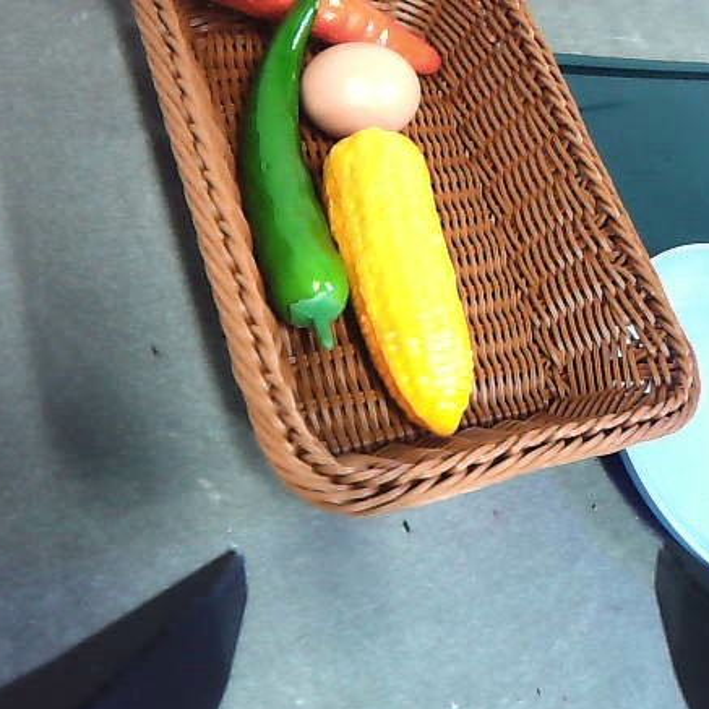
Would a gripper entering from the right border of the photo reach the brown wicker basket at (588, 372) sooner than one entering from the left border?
Yes
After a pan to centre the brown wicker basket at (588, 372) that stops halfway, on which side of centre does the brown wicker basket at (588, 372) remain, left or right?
Right
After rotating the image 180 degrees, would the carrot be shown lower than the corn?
Yes
